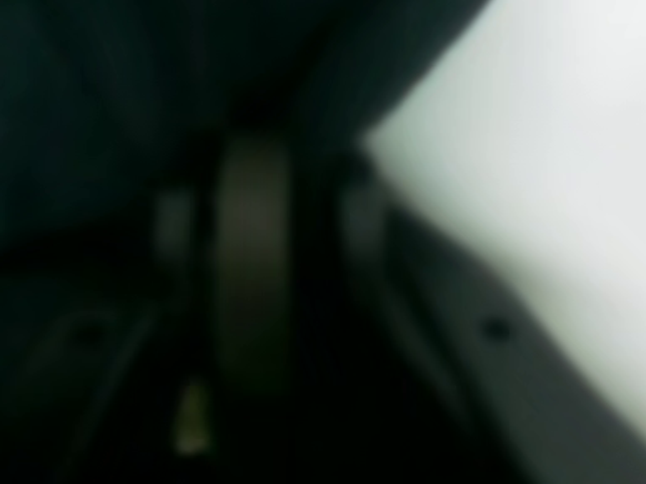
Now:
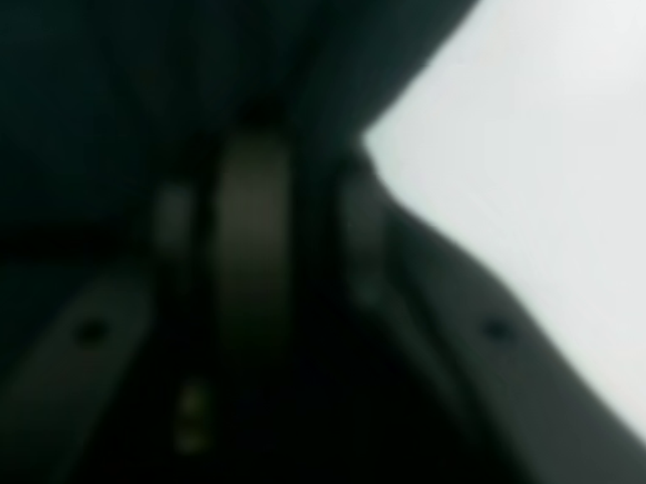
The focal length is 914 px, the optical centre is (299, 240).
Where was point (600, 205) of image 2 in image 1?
out of view
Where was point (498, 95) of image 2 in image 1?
[530, 116]
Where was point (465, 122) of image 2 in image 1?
[492, 148]
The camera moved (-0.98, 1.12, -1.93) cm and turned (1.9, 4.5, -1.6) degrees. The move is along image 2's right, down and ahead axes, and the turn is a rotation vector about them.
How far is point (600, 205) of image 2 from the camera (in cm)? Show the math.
Same point in image 1: out of view, so can't triangulate
Depth ≈ 14.1 cm
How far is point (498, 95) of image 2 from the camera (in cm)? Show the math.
Same point in image 1: (530, 116)
Lens distortion: small
With the camera's turn undone = (530, 116) rotated by (-1.9, -4.5, 1.6) degrees = (457, 154)
Shift in y = 154 − 95 = 59 px
Pixels from centre = 154 − 240 = -86 px
Depth = (focal length × move down − pixels from centre × move ahead) ÷ shift = (914 × 1.12 − (-86) × (-1.93)) ÷ 59 = (1023.68 − 165.98) ÷ 59 = 857.7 ÷ 59 = 14.5 cm
